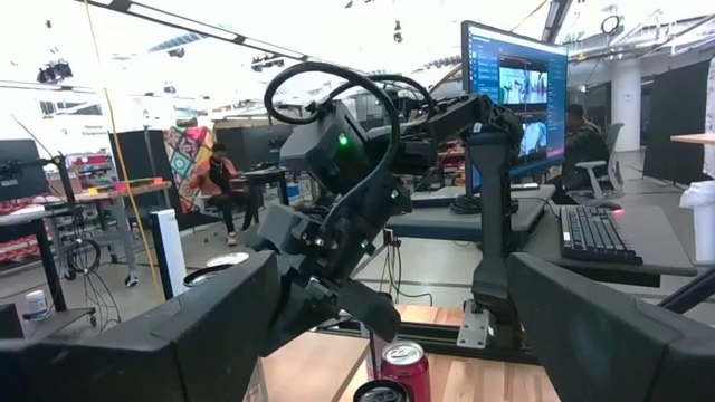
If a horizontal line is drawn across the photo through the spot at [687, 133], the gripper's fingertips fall below it.
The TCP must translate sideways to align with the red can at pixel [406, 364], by 1.8 in to the right.
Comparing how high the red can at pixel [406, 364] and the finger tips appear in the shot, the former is lower.
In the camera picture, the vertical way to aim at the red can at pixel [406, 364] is down.
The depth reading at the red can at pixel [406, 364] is 18.0 in.
